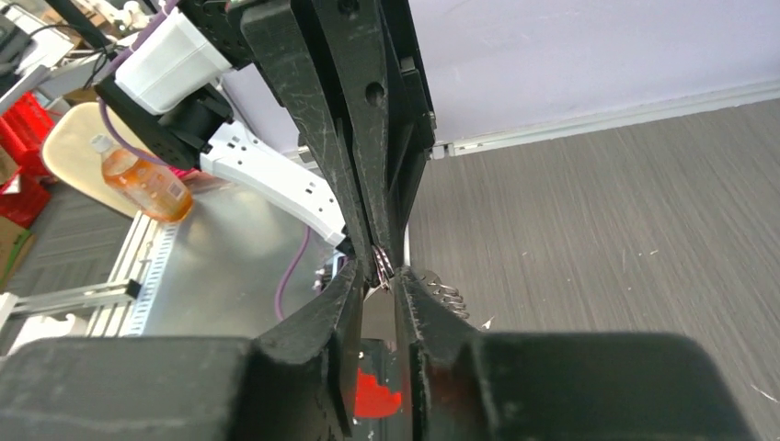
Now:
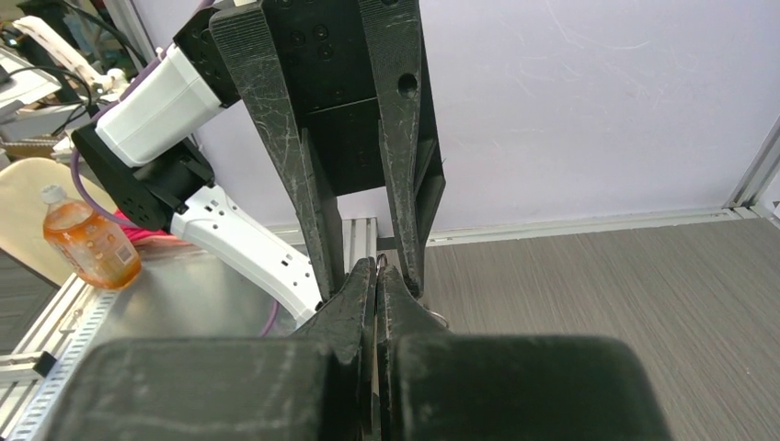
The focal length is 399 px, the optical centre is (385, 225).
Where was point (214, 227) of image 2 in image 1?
[239, 163]
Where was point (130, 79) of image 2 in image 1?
[146, 10]
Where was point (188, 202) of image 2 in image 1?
[211, 141]
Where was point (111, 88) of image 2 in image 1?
[132, 23]
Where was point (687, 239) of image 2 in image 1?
[749, 121]
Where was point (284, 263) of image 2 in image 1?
[308, 191]
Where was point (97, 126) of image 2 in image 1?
[117, 78]
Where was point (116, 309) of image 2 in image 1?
[179, 239]
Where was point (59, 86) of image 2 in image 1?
[73, 41]
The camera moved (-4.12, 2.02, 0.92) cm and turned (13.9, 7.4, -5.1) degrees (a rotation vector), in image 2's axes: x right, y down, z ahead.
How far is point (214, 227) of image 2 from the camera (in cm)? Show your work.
Same point in image 1: (239, 163)
Lens distortion: small
Without the rotation = (239, 163) rotated by (-13.9, -7.4, 5.1) degrees = (182, 244)
Disparity in x = 182 - 214 = -32 px
Pixels from centre = 182 - 385 = -203 px
Depth = (focal length * move right - pixels from centre * move ahead) / disparity = (399 * (-4.12) - (-203) * 0.92) / (-32) = (-1643.88 - (-186.76)) / (-32) = -1457.12 / (-32) = 45.5 cm
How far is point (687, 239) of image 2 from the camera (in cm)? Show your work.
Same point in image 1: (749, 121)
Lens distortion: small
Without the rotation = (749, 121) rotated by (-13.9, -7.4, 5.1) degrees = (660, 252)
Disparity in x = 660 - 687 = -27 px
Pixels from centre = 660 - 385 = 275 px
Depth = (focal length * move right - pixels from centre * move ahead) / disparity = (399 * (-4.12) - 275 * 0.92) / (-27) = (-1643.88 - 253) / (-27) = -1896.88 / (-27) = 70.3 cm
